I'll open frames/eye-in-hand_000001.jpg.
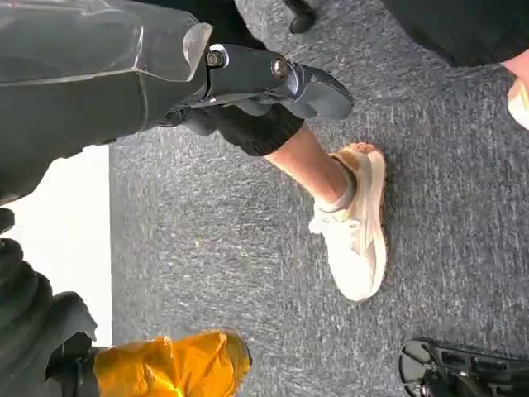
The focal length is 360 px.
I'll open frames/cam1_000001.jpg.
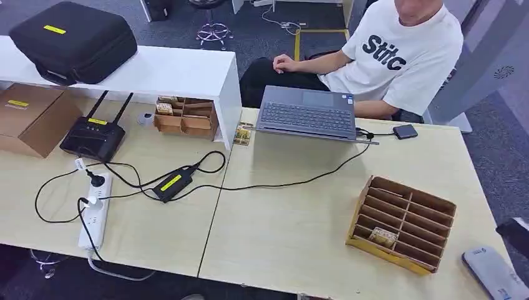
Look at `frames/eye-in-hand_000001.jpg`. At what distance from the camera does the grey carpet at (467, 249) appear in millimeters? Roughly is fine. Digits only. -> 490
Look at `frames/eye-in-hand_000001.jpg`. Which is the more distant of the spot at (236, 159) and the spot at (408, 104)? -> spot at (236, 159)
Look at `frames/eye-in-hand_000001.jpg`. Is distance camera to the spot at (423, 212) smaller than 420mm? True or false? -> False
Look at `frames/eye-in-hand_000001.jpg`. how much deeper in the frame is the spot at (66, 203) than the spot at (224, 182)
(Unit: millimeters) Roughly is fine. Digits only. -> 247
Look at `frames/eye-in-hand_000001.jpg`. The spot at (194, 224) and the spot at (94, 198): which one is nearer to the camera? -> spot at (194, 224)
